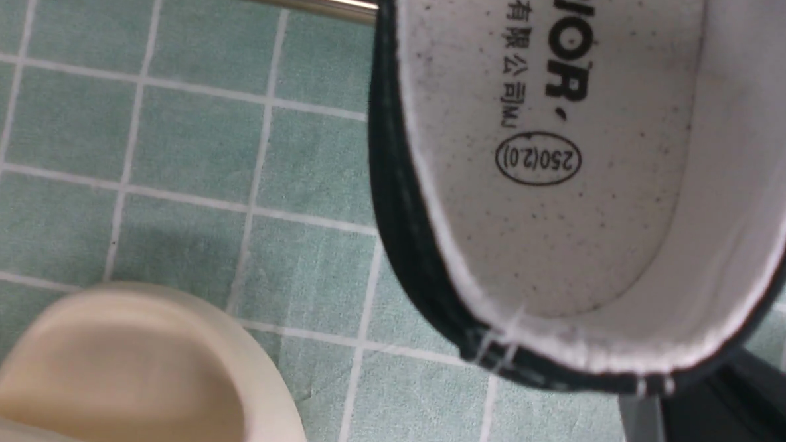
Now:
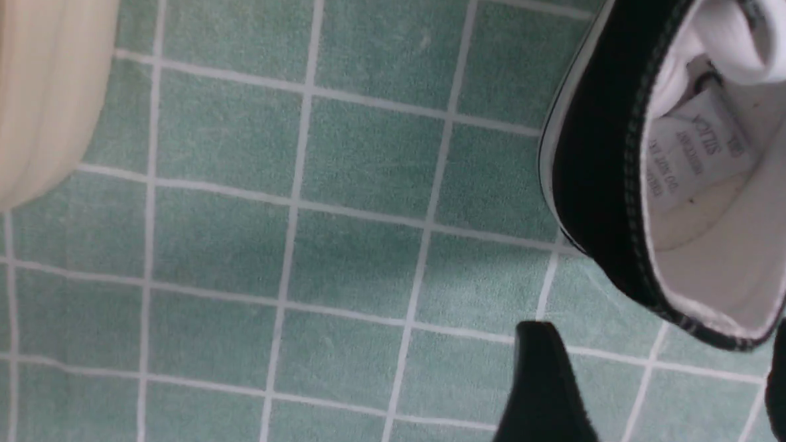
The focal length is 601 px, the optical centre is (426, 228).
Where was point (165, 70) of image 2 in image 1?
out of view
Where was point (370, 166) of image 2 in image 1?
out of view
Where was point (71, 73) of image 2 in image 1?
out of view
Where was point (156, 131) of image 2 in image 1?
out of view
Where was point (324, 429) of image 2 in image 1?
out of view
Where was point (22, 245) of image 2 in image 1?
out of view
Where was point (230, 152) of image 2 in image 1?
out of view
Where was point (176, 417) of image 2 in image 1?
out of view
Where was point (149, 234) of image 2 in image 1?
out of view
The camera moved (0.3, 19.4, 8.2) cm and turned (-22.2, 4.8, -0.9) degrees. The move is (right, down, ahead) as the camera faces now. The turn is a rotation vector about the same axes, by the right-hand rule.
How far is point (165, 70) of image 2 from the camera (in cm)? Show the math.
In image 1: out of view, so can't triangulate
Estimated depth ~ 19.4 cm
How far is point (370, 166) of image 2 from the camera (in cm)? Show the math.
In image 1: out of view, so can't triangulate
Estimated depth ~ 20.6 cm
